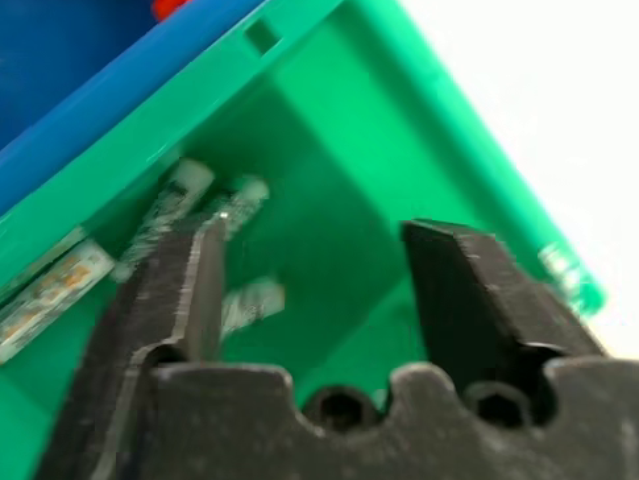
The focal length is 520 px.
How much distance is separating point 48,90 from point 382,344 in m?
0.159

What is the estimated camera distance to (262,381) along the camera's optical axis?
0.061 m

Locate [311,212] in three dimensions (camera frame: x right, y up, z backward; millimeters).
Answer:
(-3, 11, -208)

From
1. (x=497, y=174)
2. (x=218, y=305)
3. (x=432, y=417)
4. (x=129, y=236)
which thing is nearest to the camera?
(x=432, y=417)

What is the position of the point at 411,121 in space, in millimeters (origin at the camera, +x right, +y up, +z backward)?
(27, 34, -153)

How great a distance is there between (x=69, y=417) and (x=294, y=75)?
15.5 centimetres

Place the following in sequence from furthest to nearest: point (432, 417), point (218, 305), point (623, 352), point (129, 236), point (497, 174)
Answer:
1. point (623, 352)
2. point (129, 236)
3. point (497, 174)
4. point (218, 305)
5. point (432, 417)

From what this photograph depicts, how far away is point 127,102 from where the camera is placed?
0.114 m

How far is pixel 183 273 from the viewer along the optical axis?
0.077 m

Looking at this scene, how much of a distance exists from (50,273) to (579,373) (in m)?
0.160

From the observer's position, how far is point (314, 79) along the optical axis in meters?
0.187

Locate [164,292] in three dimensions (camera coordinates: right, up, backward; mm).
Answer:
(-22, -7, -72)

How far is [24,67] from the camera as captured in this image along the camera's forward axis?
173 millimetres

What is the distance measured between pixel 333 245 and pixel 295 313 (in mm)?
31

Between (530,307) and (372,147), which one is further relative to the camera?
(372,147)

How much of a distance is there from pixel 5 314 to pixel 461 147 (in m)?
0.152

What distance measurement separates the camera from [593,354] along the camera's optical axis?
0.236ft

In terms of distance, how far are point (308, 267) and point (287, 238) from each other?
0.048 ft

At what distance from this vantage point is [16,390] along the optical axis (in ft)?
0.587

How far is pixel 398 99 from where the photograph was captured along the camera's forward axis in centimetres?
14.8

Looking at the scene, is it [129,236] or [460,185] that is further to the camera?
[129,236]

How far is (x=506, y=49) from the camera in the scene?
0.205 meters

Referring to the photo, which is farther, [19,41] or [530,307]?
[19,41]
